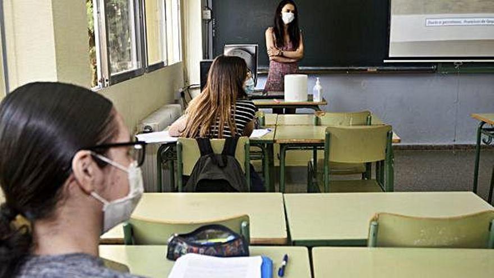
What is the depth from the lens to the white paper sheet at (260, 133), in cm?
368.0
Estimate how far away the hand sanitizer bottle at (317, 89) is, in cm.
505.1
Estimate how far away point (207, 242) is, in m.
1.701
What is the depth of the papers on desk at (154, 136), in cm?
337.9
